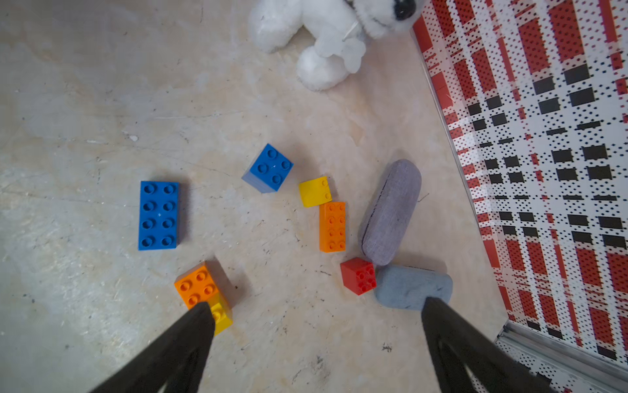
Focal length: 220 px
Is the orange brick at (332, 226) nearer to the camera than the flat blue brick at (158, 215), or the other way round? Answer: flat blue brick
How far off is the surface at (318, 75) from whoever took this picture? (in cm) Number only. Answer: 28.4
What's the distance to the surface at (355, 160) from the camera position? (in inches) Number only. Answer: 13.6
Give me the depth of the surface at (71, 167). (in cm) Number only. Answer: 20.8
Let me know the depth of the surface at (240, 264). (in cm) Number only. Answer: 26.8
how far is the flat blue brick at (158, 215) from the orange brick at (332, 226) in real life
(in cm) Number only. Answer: 19.8
